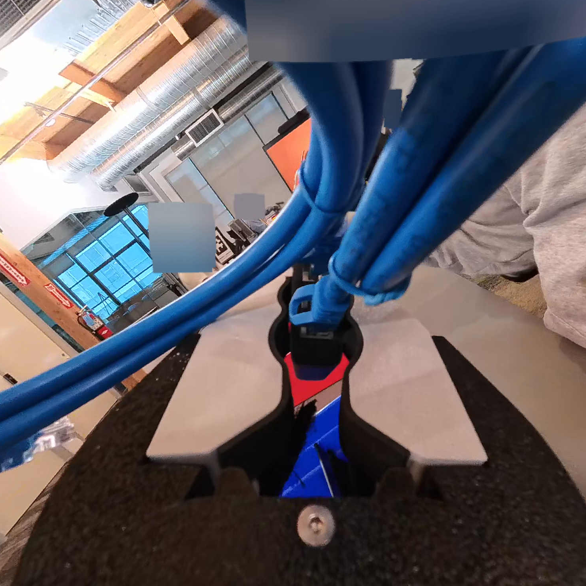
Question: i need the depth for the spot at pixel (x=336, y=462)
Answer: 342 mm

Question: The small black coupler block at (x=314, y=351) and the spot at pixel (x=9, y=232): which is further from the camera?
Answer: The spot at pixel (x=9, y=232)

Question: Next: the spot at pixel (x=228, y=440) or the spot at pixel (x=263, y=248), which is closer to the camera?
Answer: The spot at pixel (x=228, y=440)

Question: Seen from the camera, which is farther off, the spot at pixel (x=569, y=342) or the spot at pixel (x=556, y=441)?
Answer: The spot at pixel (x=569, y=342)

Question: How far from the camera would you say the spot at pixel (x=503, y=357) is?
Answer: 380 mm

